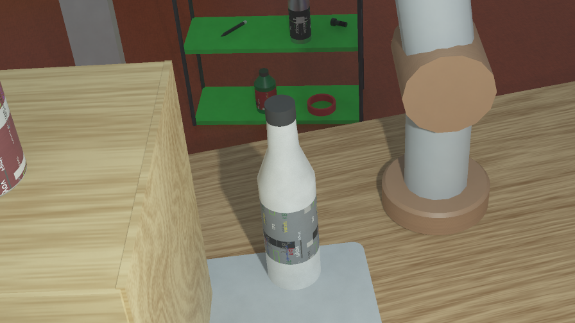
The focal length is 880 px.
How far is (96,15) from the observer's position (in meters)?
2.218

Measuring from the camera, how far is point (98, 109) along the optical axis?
0.736 meters

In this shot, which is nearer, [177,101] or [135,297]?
[135,297]

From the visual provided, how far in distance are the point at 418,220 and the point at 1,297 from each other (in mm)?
554

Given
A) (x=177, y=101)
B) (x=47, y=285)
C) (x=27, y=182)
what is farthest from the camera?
(x=177, y=101)

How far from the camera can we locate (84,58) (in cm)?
228.3

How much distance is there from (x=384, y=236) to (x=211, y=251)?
7.97 inches

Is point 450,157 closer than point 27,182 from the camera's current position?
No

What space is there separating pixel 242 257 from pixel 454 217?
248 millimetres

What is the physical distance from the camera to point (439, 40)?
88.9cm

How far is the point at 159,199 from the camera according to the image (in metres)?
0.703

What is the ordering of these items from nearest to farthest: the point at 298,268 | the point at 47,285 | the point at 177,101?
the point at 47,285, the point at 177,101, the point at 298,268

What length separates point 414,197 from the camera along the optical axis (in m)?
1.029

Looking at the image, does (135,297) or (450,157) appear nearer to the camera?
(135,297)

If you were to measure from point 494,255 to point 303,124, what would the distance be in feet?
5.905

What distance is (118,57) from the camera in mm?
2304

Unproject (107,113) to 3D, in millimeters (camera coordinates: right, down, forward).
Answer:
(-149, -40, 731)

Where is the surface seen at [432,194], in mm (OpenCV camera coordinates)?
(167, 38, 1019)

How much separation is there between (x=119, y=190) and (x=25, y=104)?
15.5cm

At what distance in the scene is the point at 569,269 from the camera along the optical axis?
3.190 feet

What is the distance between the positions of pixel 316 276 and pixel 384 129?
0.949 ft

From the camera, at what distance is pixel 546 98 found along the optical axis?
4.012 feet

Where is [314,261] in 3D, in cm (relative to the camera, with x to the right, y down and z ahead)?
(3.0, 11.0, 96.3)
